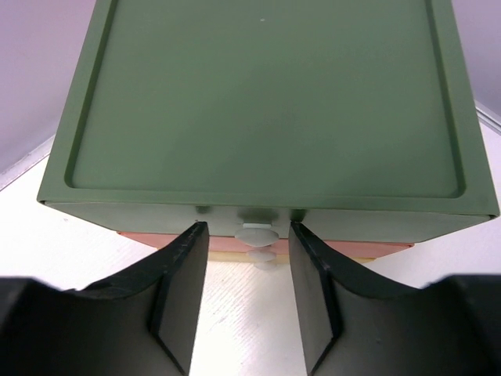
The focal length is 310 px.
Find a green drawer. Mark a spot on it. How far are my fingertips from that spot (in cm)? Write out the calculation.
Where the fingertips would meet: pixel (247, 230), depth ≈ 14.9 cm
Green drawer: pixel (324, 113), depth ≈ 13.3 cm
Ahead = object depth − fingertip depth = 13.3 − 14.9 = -1.6 cm
Right of the fingertips ≈ 3.3 cm
Down from the fingertips ≈ -5.2 cm
Distance = √(ahead² + right² + down²) = √((-1.6)² + 3.3² + (-5.2)²) = 6.4 cm
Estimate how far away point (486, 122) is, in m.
0.378
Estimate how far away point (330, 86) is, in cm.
13.7
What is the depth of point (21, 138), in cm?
39.0
